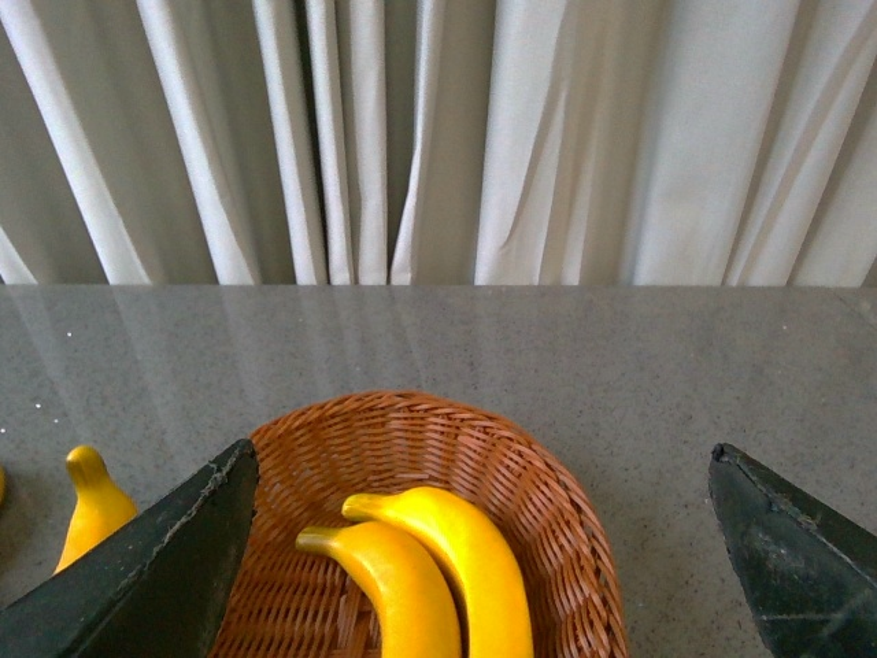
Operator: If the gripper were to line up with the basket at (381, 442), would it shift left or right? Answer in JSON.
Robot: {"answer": "left"}
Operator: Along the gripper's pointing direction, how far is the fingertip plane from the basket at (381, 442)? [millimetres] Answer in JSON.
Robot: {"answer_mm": 213}
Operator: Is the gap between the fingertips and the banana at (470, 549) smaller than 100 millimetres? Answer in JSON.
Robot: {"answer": false}
